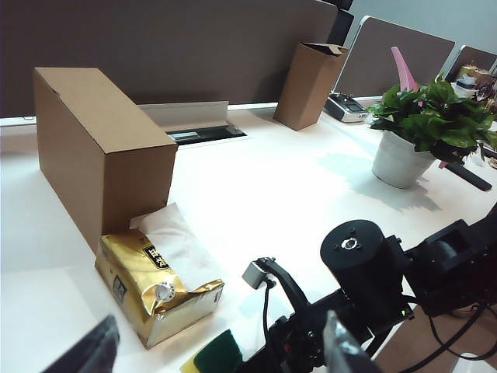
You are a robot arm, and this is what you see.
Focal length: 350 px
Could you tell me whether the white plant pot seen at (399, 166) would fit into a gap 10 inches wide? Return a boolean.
True
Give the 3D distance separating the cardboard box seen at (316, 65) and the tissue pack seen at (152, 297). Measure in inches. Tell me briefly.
Approximately 32.3 inches.
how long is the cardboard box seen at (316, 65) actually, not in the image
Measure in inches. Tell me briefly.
Estimated 10.0 inches.
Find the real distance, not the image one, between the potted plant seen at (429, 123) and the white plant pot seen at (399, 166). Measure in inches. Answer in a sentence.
They're about 5.7 inches apart.
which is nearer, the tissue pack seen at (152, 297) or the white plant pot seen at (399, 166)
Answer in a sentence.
The tissue pack is closer to the camera.
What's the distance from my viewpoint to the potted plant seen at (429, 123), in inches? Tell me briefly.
Somewhere near 32.1 inches.
